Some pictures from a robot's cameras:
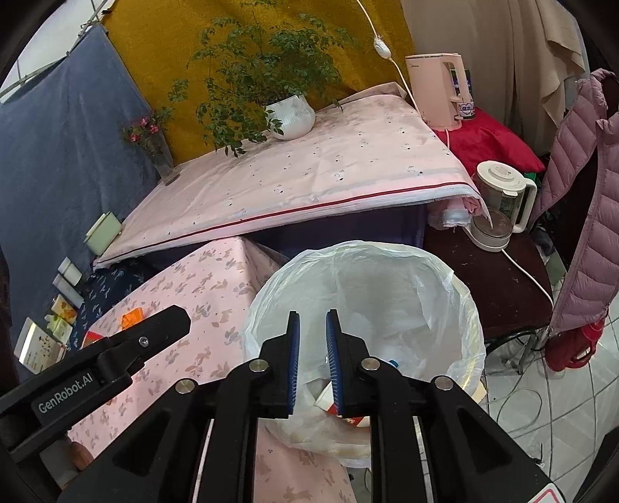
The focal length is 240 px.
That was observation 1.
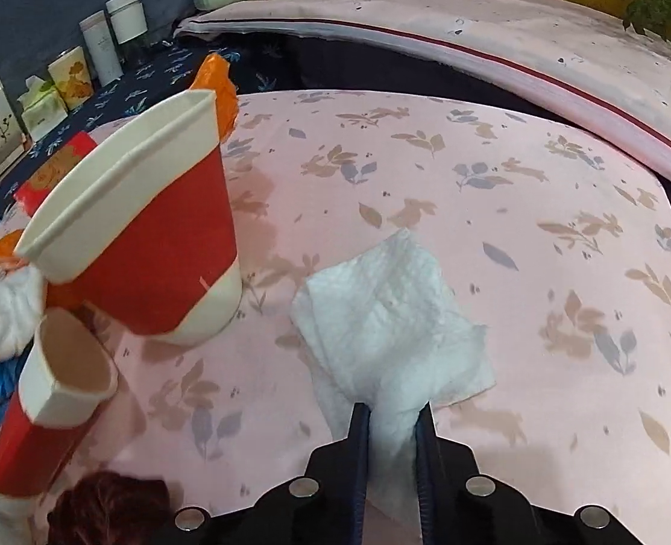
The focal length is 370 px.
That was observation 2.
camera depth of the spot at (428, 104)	0.265 metres.
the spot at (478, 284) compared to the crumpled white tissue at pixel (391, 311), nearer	The crumpled white tissue at pixel (391, 311).
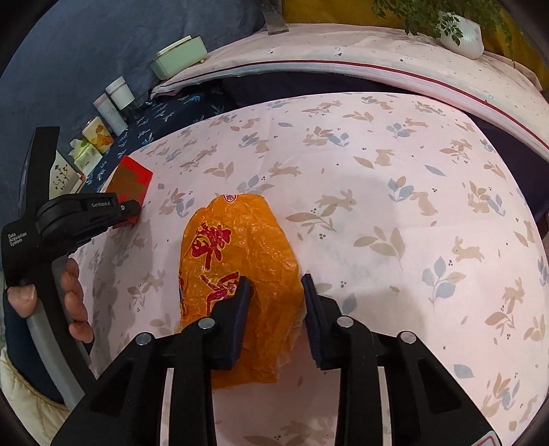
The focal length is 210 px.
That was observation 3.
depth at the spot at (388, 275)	0.115 metres.
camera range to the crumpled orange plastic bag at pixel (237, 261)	0.119 metres.
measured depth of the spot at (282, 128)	0.219 metres.
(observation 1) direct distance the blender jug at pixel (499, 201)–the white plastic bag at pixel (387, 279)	0.458 metres.
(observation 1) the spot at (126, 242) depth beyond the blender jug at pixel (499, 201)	0.179 metres.
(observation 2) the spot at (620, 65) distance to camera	0.268 metres.
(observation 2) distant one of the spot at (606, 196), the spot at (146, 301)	The spot at (606, 196).
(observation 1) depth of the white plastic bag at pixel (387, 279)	0.326 metres.
